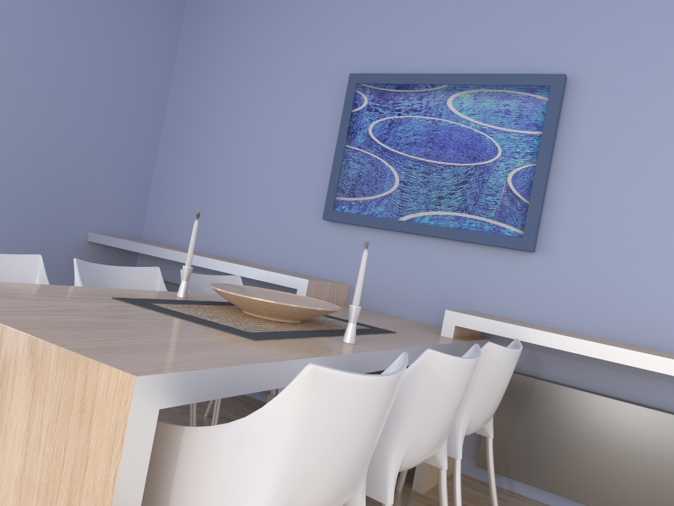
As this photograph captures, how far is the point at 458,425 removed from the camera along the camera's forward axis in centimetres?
208

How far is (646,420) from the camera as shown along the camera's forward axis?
259 centimetres

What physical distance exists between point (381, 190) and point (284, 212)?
0.73 metres

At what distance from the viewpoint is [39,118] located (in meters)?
3.58

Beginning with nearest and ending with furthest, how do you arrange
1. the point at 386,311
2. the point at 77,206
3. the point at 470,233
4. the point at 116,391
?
the point at 116,391 → the point at 470,233 → the point at 386,311 → the point at 77,206

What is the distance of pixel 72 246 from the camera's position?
3.91 m

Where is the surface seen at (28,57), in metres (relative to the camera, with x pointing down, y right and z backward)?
(-1.16, -1.83, -3.46)

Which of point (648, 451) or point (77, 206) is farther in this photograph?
point (77, 206)

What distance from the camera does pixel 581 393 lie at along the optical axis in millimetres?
2724

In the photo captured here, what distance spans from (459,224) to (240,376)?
6.83 ft

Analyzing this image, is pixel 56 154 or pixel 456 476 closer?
pixel 456 476

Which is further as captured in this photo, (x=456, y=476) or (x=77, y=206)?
(x=77, y=206)

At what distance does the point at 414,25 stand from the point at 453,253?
54.1 inches

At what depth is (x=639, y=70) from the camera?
111 inches

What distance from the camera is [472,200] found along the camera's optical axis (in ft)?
10.1

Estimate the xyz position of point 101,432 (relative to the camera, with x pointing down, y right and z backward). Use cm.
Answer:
(32, -42, -104)

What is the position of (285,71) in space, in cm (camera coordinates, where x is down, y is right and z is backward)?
(-120, -34, -387)

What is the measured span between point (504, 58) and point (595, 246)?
112 cm

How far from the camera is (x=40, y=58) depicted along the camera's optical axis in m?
3.52

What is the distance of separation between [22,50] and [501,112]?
2766mm

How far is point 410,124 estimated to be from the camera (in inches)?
130

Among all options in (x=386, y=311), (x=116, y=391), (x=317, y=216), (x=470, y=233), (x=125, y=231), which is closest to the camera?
(x=116, y=391)

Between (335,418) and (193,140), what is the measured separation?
349 cm
